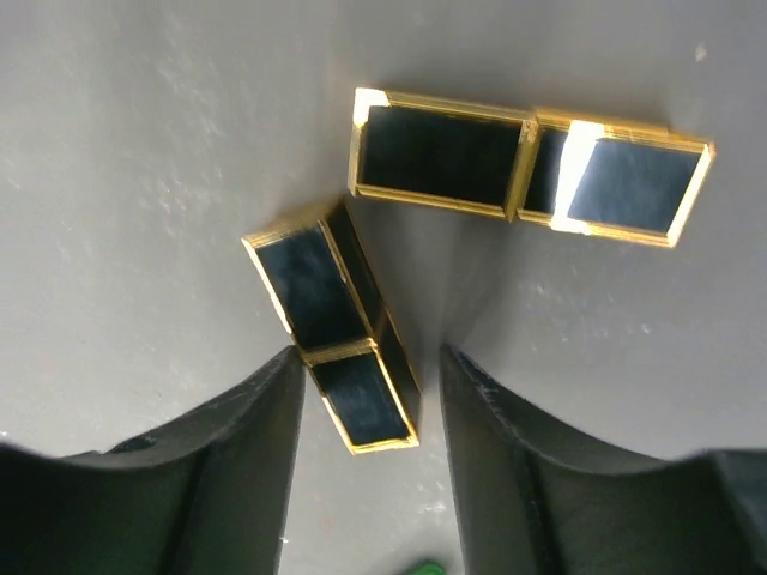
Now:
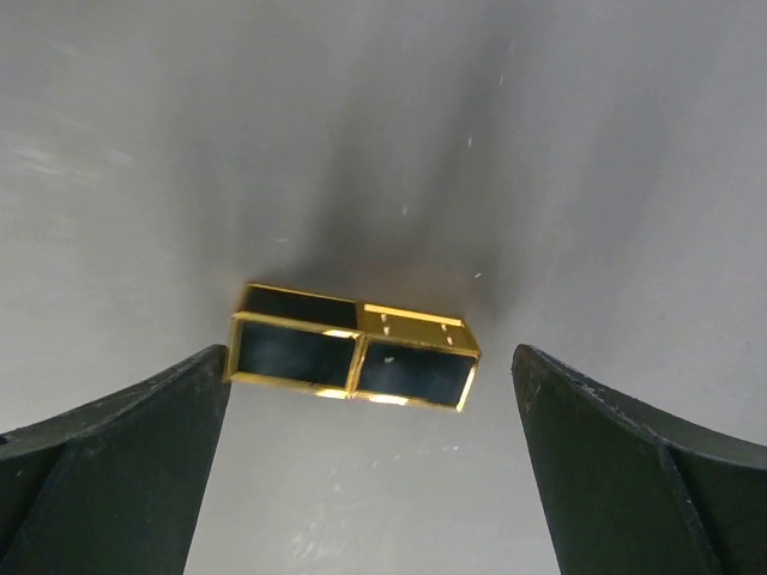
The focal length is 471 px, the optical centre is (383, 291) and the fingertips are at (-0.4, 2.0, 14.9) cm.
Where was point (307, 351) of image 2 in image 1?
[454, 149]
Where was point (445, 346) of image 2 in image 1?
[656, 137]
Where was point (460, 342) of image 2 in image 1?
[674, 135]
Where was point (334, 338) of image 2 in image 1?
[493, 125]
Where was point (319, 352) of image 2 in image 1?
[471, 150]
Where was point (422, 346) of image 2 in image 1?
[621, 136]
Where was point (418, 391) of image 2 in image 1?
[612, 212]
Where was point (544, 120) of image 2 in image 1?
out of view
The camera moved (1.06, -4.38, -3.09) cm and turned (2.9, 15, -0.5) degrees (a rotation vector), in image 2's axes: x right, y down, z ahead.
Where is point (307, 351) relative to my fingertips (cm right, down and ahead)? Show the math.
In image 1: (454, 149)
Lens distortion: small
With the camera's turn undone = (454, 149) rotated by (-2.9, -15, 0.5) degrees = (331, 175)
Parallax in y = 175 - 351 = -176 px
Pixels from centre = 175 - 291 = -116 px
Depth = (focal length * move down - pixels from centre * move ahead) / parallax = (471 * (-4.38) - (-116) * (-3.09)) / (-176) = (-2062.98 - 358.44) / (-176) = -2421.42 / (-176) = 13.8 cm
Right of the camera = (x - centre x) * depth / focal length = (307 - 383) * 13.8 / 471 = -2.2 cm
Down from the camera = (y - centre y) * depth / focal length = (351 - 291) * 13.8 / 471 = 1.8 cm
Offset = (right, down, depth) - fingertips = (-2.2, 1.8, 13.8) - (-0.4, 2.0, 14.9) = (-1.8, -0.2, -1.1) cm
If I closed now, would that point be between the fingertips? yes
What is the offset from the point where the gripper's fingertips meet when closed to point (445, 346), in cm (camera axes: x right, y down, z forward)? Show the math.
In image 1: (656, 137)
Lens distortion: small
With the camera's turn undone = (656, 137) rotated by (-2.9, -15, 0.5) degrees = (509, 179)
Parallax in y = 179 - 346 = -167 px
Pixels from centre = 179 - 291 = -112 px
Depth = (focal length * move down - pixels from centre * move ahead) / parallax = (471 * (-4.38) - (-112) * (-3.09)) / (-167) = (-2062.98 - 346.08) / (-167) = -2409.06 / (-167) = 14.4 cm
Right of the camera = (x - centre x) * depth / focal length = (445 - 383) * 14.4 / 471 = 1.9 cm
Down from the camera = (y - centre y) * depth / focal length = (346 - 291) * 14.4 / 471 = 1.7 cm
Offset = (right, down, depth) - fingertips = (1.9, 1.7, 14.4) - (-0.4, 2.0, 14.9) = (2.3, -0.3, -0.5) cm
If I closed now, would that point be between the fingertips? maybe
